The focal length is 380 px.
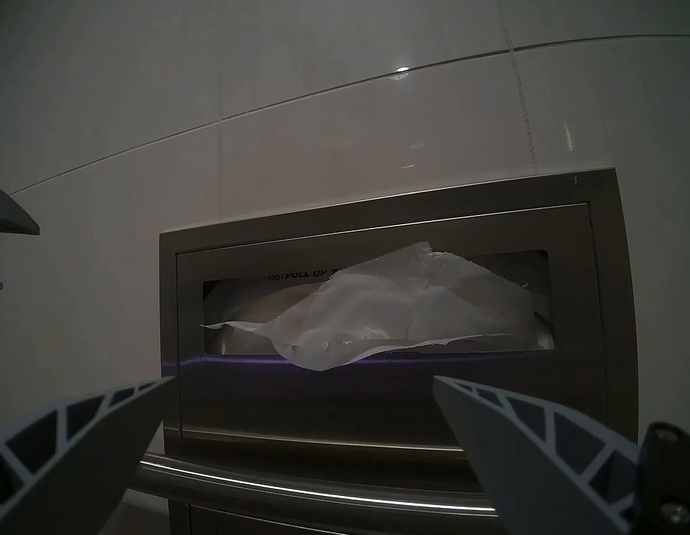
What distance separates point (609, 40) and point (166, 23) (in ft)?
1.656

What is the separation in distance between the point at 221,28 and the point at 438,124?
0.950 feet

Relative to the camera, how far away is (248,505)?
0.894 ft

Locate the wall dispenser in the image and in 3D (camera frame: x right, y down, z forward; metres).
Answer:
(384, 217), at (0.035, -0.045, 0.335)

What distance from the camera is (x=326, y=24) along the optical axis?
14.92 inches

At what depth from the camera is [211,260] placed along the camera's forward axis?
1.250 feet

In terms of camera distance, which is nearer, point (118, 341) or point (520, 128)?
point (520, 128)

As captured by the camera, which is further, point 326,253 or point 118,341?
point 118,341

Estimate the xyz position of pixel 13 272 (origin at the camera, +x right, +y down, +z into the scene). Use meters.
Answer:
(-0.516, 0.005, 0.499)

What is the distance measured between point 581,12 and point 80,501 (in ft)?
1.490

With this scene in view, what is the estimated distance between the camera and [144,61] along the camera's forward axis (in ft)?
1.486

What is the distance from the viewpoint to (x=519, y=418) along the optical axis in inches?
3.24

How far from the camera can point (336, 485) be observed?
0.898ft

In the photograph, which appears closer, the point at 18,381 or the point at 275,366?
the point at 275,366

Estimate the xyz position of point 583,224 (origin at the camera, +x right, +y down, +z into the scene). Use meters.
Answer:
(0.184, -0.034, 0.286)

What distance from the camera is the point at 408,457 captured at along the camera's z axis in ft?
1.013

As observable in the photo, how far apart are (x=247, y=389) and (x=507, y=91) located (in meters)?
0.360

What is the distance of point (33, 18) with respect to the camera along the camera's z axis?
57.7cm

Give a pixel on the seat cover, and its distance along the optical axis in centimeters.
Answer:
(379,313), 31.4 centimeters
